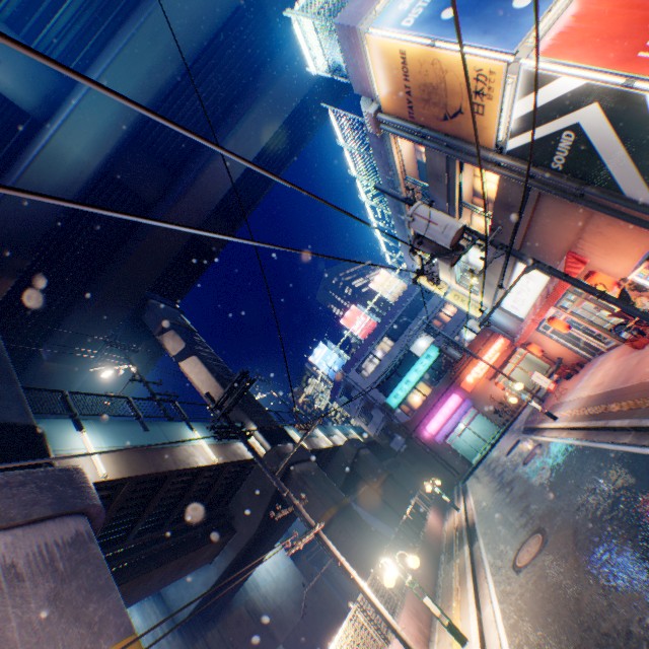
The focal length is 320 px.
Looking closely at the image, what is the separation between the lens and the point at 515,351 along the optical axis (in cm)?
3158

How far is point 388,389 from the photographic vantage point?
3506 cm

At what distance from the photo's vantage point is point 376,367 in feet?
117

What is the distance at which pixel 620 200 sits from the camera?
8.23 metres

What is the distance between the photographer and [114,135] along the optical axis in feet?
56.5

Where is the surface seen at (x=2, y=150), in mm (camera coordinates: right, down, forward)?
(-15728, -8495, 15852)

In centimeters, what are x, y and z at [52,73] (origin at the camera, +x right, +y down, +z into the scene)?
(-1284, -1184, 1530)

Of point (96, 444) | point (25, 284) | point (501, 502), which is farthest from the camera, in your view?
point (25, 284)

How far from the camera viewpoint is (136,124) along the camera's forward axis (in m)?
17.6

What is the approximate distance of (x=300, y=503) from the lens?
1009 cm

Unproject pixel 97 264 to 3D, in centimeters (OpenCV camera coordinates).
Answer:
(-1520, -405, 2177)

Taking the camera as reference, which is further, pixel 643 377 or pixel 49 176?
pixel 49 176

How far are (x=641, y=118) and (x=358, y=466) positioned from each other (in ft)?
92.7

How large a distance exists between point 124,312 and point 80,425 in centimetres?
1507

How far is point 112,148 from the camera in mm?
17484

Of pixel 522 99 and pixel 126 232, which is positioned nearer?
pixel 522 99

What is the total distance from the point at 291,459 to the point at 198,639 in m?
9.91

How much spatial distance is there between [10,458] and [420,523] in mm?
27241

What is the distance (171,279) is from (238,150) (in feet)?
37.4

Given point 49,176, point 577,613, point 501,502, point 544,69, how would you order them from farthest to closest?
point 49,176, point 501,502, point 544,69, point 577,613

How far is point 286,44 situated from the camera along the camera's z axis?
72.1 ft

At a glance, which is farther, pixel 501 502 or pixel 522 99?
pixel 501 502

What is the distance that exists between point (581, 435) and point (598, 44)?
11.3 m
